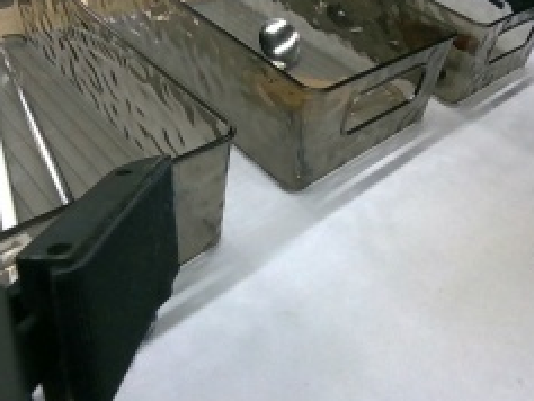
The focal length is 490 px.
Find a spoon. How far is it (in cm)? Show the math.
Location: (278, 32)
Edge pixels: (260, 43), (298, 43)
Apparent size = 298 − 260 = 38 px
Real size ≈ 3.2 cm
Distance from the camera = focal length × real size / apparent size = 490 × 3.2 / 38 = 41.3 cm
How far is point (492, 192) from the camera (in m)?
0.34
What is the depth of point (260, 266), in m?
0.26
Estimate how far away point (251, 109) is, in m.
0.29
